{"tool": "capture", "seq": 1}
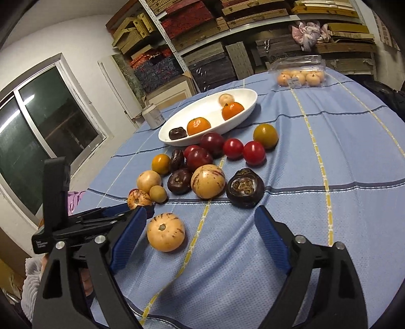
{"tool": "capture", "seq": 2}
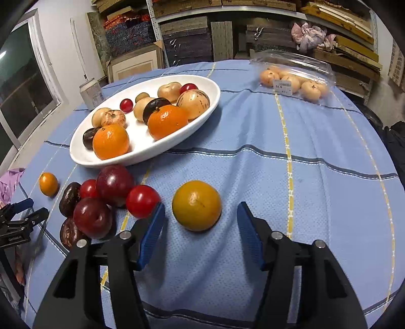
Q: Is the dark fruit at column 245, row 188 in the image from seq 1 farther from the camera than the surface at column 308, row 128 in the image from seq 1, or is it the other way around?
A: the surface at column 308, row 128 in the image from seq 1
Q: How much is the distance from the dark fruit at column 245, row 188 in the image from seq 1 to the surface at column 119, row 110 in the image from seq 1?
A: approximately 1654 mm
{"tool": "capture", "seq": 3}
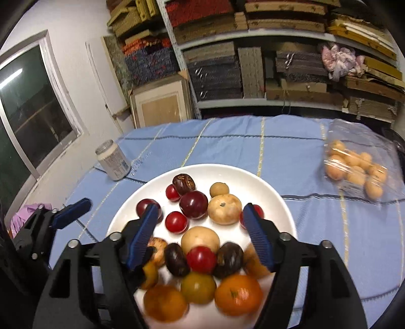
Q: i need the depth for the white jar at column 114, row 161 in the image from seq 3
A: approximately 326 mm
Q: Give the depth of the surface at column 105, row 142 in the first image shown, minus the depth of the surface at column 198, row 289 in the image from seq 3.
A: 1188 mm
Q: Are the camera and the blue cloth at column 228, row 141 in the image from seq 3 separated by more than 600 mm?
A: no
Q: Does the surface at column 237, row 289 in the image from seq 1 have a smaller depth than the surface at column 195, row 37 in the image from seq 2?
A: yes
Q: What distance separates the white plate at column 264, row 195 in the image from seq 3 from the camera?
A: approximately 193 mm
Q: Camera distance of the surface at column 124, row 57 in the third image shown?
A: approximately 1144 mm
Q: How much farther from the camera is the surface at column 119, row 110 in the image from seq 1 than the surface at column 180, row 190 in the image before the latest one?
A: 1298 mm
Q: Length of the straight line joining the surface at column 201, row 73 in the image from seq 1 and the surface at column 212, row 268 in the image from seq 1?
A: approximately 1508 mm
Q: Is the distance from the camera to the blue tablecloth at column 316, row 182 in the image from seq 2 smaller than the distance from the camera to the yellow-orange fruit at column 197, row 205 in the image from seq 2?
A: no
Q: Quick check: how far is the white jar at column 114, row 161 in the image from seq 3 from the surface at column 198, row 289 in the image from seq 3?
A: approximately 318 mm
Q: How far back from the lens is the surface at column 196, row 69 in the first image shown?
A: approximately 1266 mm
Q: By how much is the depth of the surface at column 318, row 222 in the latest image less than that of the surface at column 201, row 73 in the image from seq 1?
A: 1121 mm
